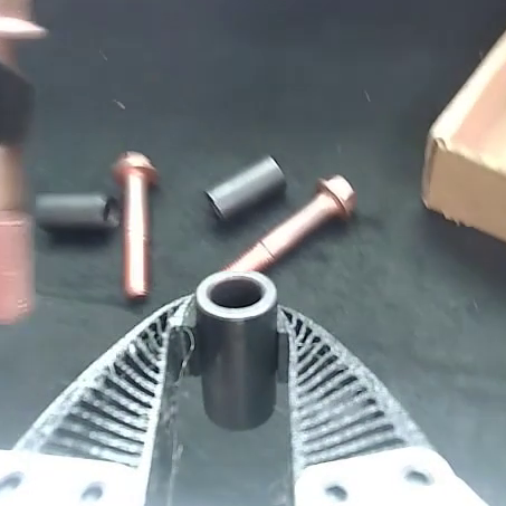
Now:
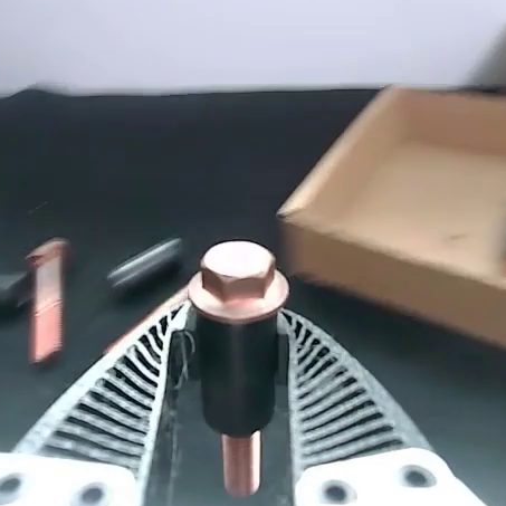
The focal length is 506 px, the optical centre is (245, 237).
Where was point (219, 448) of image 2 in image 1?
hidden
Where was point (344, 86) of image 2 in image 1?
out of view
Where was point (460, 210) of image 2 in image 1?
out of view
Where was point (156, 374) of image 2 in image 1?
on the gripper
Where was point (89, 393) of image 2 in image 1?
on the gripper
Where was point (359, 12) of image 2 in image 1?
out of view
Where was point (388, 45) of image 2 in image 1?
out of view
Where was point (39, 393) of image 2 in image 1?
hidden
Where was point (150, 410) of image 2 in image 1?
on the gripper
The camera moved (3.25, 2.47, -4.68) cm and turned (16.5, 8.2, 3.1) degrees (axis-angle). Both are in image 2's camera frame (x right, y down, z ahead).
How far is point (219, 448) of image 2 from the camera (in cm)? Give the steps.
Match in image 1: hidden, so can't triangulate
Estimated depth: about 19.9 cm
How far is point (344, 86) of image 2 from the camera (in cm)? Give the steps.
Match in image 1: out of view, so can't triangulate
Estimated depth: about 42.3 cm
